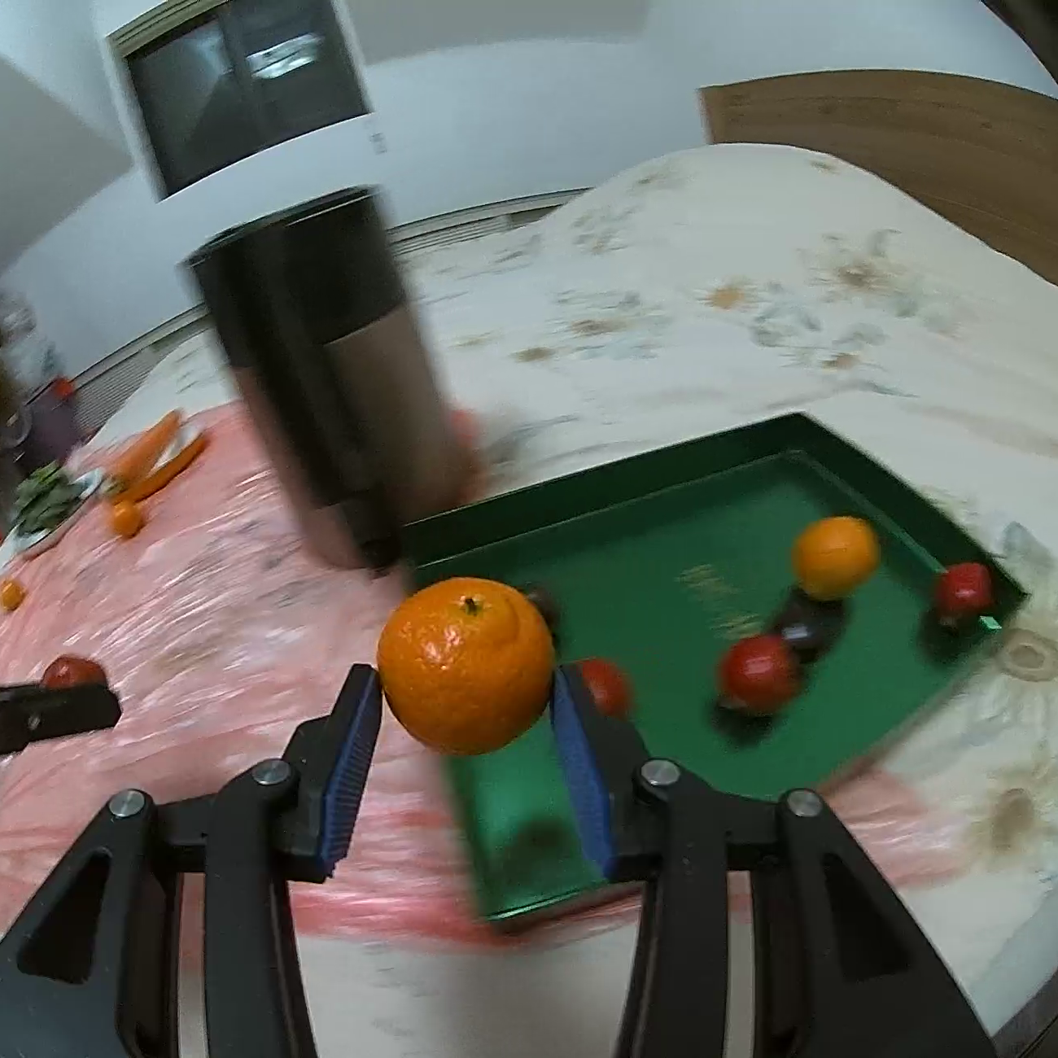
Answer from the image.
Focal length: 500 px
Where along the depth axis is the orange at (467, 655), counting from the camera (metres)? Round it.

Approx. 0.11 m

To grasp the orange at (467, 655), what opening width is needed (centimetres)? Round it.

Approx. 4 cm

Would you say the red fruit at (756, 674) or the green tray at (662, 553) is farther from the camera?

The green tray

